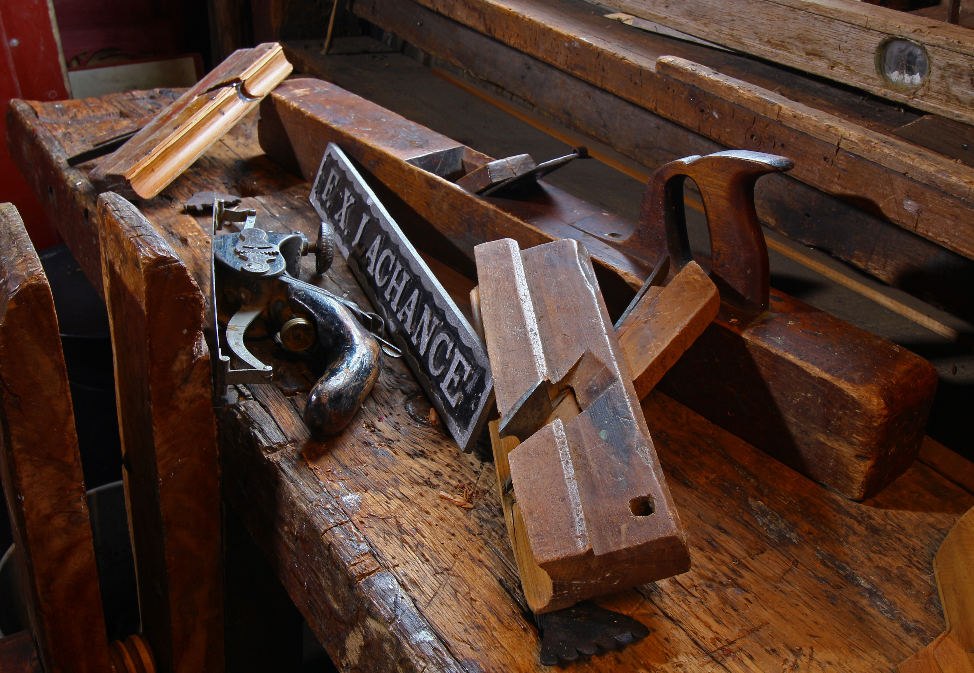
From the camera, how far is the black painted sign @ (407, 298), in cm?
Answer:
63.3 cm
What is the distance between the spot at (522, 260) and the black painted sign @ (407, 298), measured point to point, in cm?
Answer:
8.8 cm
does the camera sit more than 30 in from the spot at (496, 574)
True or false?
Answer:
False
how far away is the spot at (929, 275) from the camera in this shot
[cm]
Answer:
60.7 cm
